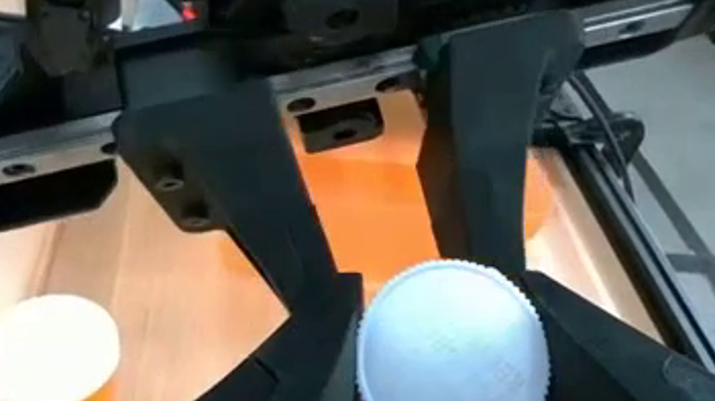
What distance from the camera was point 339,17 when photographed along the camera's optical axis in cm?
12.4

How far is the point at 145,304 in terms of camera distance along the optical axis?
13.14 inches

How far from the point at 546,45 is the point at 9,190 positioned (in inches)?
4.77

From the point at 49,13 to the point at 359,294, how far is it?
0.239 feet

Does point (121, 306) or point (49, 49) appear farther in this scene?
point (121, 306)

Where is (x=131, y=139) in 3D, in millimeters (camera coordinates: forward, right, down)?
(113, -38, -10)

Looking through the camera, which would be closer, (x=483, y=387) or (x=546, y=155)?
(x=483, y=387)

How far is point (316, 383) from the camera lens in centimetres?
7.0

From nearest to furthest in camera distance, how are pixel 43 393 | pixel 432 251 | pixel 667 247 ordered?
pixel 43 393 < pixel 432 251 < pixel 667 247

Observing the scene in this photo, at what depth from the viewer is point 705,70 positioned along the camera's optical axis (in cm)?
278.3

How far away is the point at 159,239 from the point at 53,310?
0.121m

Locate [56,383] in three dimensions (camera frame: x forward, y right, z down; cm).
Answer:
(23.0, -10.2, 6.2)

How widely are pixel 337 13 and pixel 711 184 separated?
90.70 inches

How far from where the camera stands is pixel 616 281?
421 mm

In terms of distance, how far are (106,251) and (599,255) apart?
305mm

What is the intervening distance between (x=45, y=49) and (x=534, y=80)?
0.088 m

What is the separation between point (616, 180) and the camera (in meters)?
0.479

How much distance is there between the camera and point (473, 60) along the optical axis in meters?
0.119

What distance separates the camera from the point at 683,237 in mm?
1874

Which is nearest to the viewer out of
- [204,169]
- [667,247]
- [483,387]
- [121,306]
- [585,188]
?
[483,387]

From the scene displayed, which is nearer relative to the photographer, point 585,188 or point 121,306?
point 121,306

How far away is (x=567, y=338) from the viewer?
0.080 meters

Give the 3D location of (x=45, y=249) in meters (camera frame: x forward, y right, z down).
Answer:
(0.345, -0.158, 0.025)
